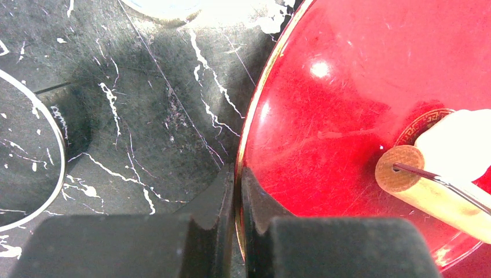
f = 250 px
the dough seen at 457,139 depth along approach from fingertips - 2cm
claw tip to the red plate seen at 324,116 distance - 6cm
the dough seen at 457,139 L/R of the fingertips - Right
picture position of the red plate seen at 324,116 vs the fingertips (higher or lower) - Higher
